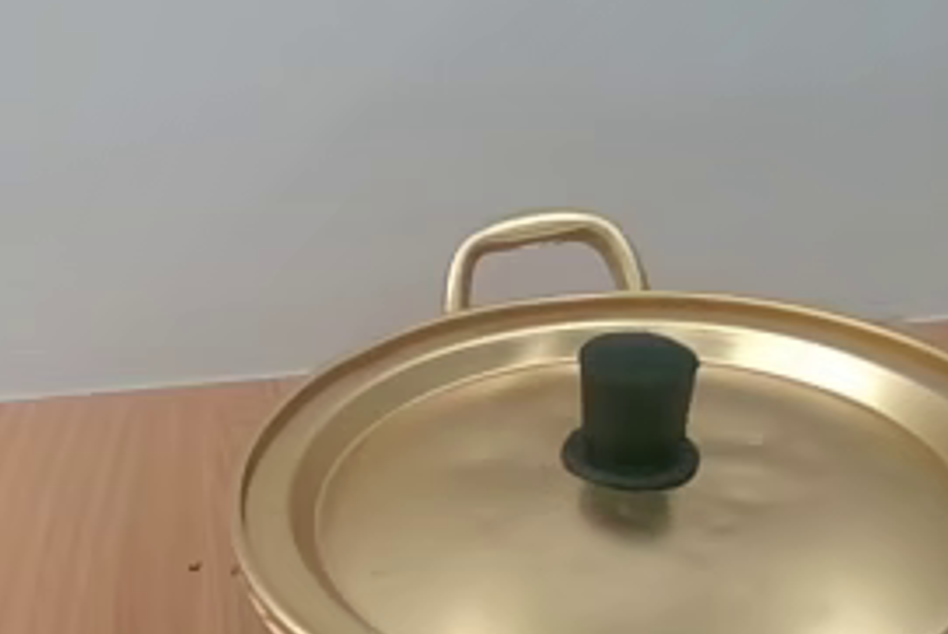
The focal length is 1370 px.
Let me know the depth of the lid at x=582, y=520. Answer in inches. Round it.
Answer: 10 in
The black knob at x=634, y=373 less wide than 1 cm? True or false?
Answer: False
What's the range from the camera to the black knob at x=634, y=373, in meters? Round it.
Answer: 0.27 m
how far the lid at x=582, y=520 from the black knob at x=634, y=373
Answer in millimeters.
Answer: 31 mm
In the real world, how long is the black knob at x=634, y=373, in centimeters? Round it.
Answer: 3 cm
